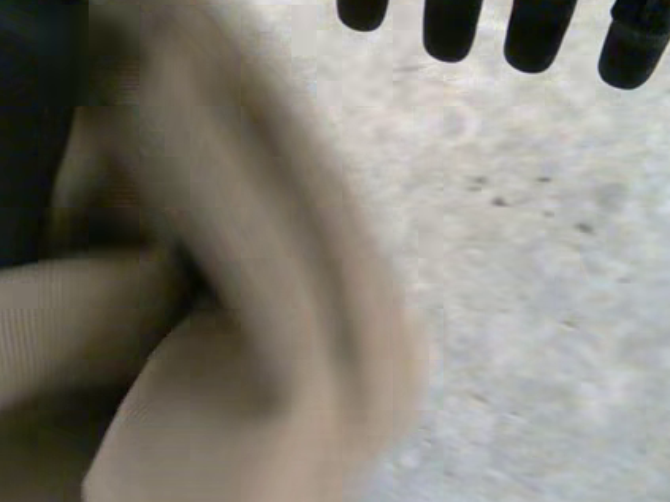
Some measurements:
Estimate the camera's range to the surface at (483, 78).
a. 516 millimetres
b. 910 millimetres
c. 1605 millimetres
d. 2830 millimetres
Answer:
a.
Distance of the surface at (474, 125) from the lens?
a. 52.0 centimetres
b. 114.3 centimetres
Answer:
a.
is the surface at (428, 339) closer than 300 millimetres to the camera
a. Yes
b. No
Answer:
b.
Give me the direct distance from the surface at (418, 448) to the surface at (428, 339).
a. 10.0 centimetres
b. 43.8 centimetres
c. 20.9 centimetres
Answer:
a.
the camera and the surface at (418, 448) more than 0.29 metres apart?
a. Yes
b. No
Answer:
a.
